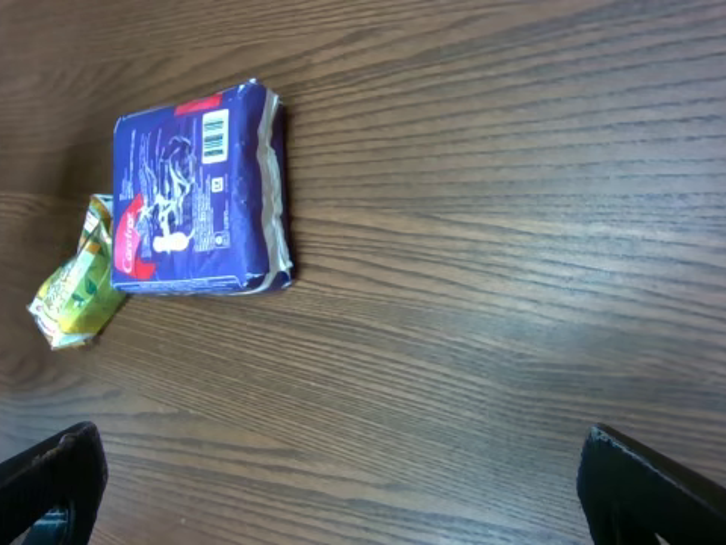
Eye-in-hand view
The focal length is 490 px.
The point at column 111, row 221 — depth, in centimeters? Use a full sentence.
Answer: The estimated depth of the point at column 111, row 221 from the camera is 37.0 cm.
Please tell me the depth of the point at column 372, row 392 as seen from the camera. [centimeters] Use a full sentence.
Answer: From the lens, the point at column 372, row 392 is about 30.7 cm away.
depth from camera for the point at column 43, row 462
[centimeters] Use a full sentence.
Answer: Relative to the camera, the point at column 43, row 462 sits at a depth of 7.4 cm.
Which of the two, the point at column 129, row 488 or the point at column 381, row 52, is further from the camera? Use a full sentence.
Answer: Between the point at column 381, row 52 and the point at column 129, row 488, the one that lies farther from the camera is the point at column 129, row 488.
